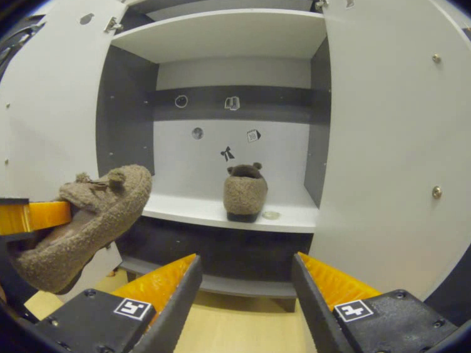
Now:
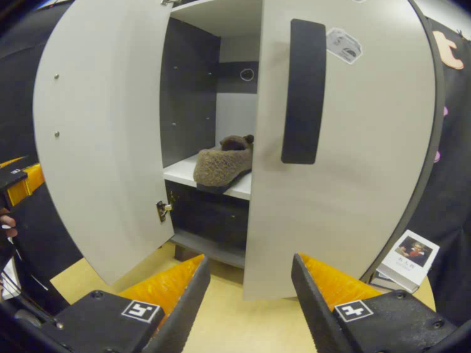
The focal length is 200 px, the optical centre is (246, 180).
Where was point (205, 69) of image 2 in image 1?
[141, 98]
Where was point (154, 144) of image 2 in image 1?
[93, 174]
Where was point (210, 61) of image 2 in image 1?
[147, 89]
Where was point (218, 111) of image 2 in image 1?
[156, 140]
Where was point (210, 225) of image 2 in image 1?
[155, 251]
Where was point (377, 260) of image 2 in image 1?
hidden
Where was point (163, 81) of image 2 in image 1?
[101, 111]
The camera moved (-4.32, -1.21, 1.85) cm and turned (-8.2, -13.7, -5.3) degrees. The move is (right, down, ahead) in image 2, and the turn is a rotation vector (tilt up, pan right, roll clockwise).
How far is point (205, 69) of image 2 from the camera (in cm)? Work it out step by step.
Same point in image 1: (141, 98)
Lens distortion: too large to triangulate
Depth ≈ 49.3 cm
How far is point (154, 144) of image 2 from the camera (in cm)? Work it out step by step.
Same point in image 1: (93, 174)
Lens distortion: too large to triangulate
Depth ≈ 38.2 cm
